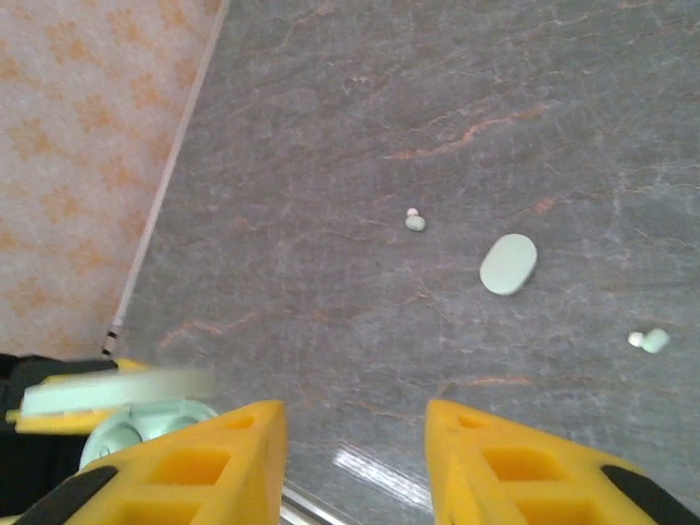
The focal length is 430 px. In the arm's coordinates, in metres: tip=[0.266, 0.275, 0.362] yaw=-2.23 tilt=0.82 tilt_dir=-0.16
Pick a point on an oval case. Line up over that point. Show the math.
Oval case: at (509, 264)
Where the gripper would land: (527, 379)
Offset right in the image ≈ -0.004 m
Offset up in the image ≈ 0.103 m
Image right, in the arm's axes = (cos(yaw), sin(yaw)) = (cos(-2.23), sin(-2.23)) = (-0.612, -0.790)
Image up, in the arm's axes = (-sin(yaw), cos(yaw)) = (0.790, -0.612)
Move = offset right * image right + offset up * image up = -0.004 * (-0.612, -0.790) + 0.103 * (0.790, -0.612) = (0.084, -0.060) m
Target = tip + move = (0.266, 0.275) + (0.084, -0.060) = (0.350, 0.215) m
Length of the move = sqrt(0.084^2 + (-0.060)^2) = 0.103 m
Already lined up (within 0.02 m)? 0.103 >= 0.02, so no
